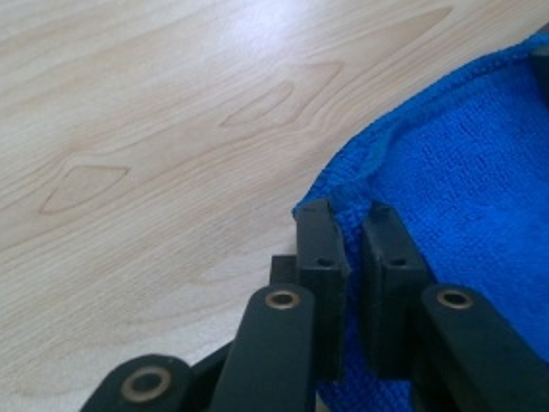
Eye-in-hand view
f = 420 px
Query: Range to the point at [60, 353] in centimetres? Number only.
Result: 12.1
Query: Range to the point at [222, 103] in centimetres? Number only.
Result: 16.9
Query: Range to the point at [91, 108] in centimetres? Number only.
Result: 16.6
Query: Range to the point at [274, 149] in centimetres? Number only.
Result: 15.7
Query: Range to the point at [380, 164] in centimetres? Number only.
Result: 11.0
